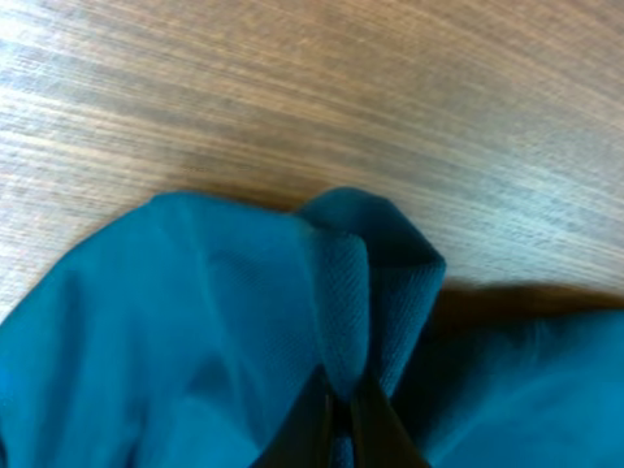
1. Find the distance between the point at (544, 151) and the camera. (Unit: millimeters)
191 millimeters
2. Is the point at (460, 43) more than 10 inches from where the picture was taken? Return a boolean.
False
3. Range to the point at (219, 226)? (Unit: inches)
5.9 inches
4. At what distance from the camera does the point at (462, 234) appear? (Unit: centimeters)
19.6 centimeters
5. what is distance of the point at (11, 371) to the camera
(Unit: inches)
6.4 inches
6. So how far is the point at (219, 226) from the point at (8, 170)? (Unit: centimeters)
7.3 centimeters
